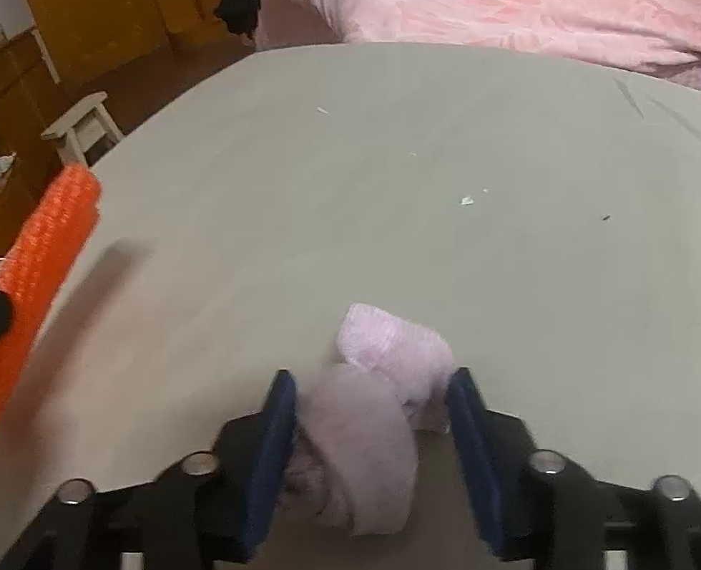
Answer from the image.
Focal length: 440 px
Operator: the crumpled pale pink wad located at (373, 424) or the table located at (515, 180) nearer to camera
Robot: The crumpled pale pink wad.
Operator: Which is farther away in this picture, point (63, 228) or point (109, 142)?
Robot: Point (109, 142).
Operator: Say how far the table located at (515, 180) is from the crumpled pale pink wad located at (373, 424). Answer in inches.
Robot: About 6.0 inches.
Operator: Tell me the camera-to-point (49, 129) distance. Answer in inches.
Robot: About 53.7 inches.
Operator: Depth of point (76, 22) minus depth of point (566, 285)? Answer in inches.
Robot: About 91.9 inches.
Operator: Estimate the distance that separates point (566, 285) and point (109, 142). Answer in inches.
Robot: About 77.4 inches.
